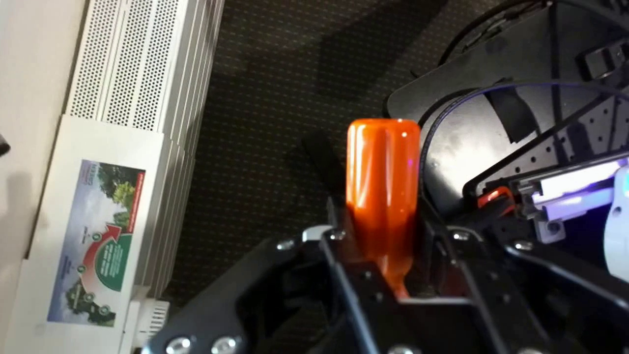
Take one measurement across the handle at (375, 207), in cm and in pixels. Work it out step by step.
Actual size ≈ 2.8 cm
Edges: (347, 207), (416, 209)
Apparent size = √((416 − 347)² + (209 − 207)²) = 69 px
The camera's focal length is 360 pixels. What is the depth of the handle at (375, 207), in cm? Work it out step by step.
Depth = focal length × actual size / apparent size = 360 × 2.8 / 69 = 14.6 cm
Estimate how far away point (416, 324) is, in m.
0.08
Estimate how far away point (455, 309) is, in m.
0.09
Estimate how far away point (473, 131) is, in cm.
43.8
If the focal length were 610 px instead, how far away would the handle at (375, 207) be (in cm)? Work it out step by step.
Depth = focal length × actual size / apparent size = 610 × 2.8 / 69 = 24.8 cm
